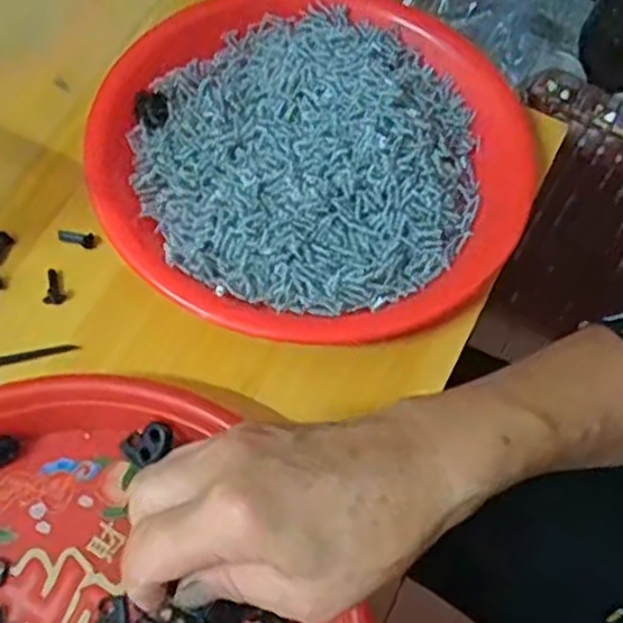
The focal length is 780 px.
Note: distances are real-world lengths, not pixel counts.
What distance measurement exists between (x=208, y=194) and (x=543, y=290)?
586 millimetres

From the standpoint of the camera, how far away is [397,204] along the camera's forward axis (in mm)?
396

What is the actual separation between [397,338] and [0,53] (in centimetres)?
29.2

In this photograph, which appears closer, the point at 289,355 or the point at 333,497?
the point at 333,497

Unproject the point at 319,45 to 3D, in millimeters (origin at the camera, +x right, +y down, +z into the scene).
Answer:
(4, -150, 444)

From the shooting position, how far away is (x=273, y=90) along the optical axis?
430 mm

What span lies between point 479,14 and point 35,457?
2.764ft

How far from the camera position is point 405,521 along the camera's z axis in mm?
252

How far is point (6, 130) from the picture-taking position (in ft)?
1.429

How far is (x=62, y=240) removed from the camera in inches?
15.63

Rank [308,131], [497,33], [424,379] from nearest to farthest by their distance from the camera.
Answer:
[424,379] → [308,131] → [497,33]

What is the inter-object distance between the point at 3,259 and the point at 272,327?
146 mm

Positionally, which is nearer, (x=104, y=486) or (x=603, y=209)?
(x=104, y=486)

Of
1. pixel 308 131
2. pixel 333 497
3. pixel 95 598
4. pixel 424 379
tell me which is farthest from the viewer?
pixel 308 131

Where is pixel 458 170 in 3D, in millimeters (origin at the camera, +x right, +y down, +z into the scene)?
(78, -75, 422)

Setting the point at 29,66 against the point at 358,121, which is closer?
the point at 358,121

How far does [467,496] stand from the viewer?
0.857 feet

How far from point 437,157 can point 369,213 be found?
5.4 cm

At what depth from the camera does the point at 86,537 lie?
331 millimetres

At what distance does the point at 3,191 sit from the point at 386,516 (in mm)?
282

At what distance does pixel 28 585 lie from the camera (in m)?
0.320

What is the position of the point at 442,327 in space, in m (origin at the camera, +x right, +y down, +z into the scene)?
(0.063, 0.008, 0.379)

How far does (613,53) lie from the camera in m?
1.044
